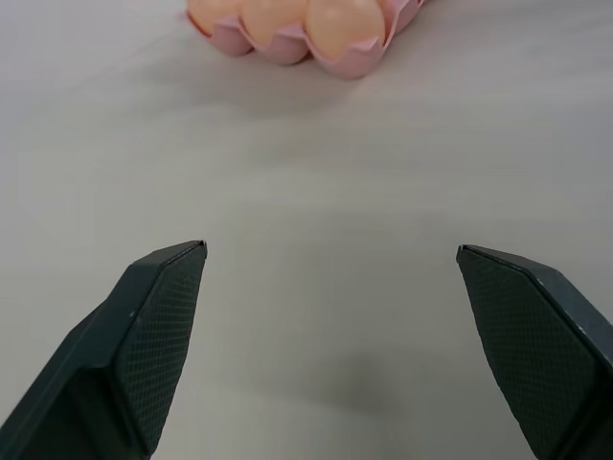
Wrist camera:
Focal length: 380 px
Order the point at [365, 68] and the point at [533, 357] by distance to the camera: which is closest?
The point at [533, 357].

Tell me the distance from the camera to the point at [494, 254]. Answer in cm.
Roughly 9.0 cm.

Which one is more distant from the lens: the point at [351, 66] or the point at [186, 334]?
The point at [351, 66].

How far does the camera sit from the point at [469, 254] (cm)?
Roughly 9.8 cm.

From where this photo was taken, how far away is the point at [307, 33] (cm)?
Roughly 21.2 cm.

